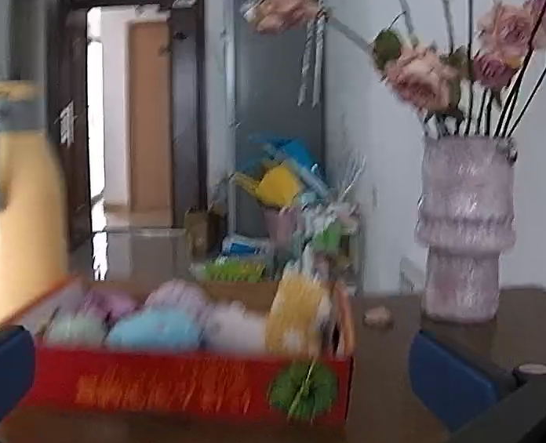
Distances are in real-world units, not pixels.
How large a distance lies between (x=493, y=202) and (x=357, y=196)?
5.676ft

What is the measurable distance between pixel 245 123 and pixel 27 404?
2836 millimetres

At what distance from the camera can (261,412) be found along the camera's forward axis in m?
0.471

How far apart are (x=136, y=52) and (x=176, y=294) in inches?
182.89

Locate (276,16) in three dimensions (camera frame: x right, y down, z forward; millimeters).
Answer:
(6, -215, 589)

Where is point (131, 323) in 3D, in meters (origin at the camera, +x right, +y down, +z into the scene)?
(-0.136, 0.100, 0.548)

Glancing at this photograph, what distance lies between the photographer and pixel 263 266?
2978 mm

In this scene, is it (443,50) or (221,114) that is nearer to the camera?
(443,50)

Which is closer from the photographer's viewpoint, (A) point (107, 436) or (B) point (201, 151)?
(A) point (107, 436)

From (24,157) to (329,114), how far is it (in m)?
2.620

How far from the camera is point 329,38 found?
2977 millimetres

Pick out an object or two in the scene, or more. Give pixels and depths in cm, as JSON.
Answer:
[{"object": "blue plush", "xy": [156, 328], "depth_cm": 53.2}]

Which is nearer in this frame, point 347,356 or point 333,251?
point 347,356

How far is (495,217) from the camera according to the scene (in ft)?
2.270

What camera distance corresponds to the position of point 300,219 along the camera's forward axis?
97.04 inches

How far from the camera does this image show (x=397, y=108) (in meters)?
1.793

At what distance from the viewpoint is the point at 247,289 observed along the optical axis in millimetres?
683

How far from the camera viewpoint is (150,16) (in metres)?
4.854
